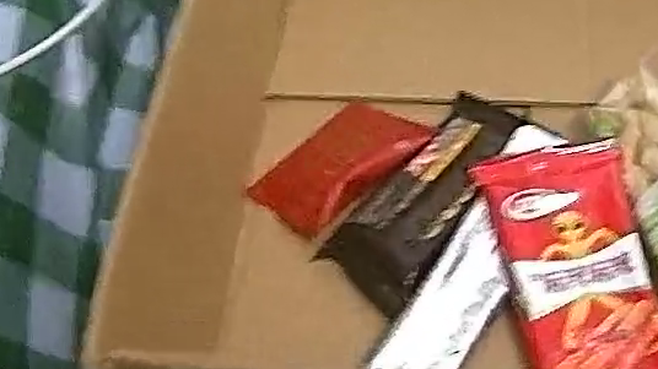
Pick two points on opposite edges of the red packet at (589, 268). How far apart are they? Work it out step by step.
True size ≈ 5.7 cm
Opposite edges: (512, 291), (644, 252)
Size in the image = sqrt((644 - 512)^2 + (291 - 252)^2) = 138 px
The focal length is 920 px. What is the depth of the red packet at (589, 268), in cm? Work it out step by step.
Depth = focal length * true size / size in the image = 920 * 5.7 / 138 = 38.0 cm
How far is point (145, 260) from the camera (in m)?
0.32
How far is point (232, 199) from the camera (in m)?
0.41
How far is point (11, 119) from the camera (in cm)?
35.6
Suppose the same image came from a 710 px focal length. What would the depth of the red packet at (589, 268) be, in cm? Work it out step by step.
Depth = focal length * true size / size in the image = 710 * 5.7 / 138 = 29.3 cm
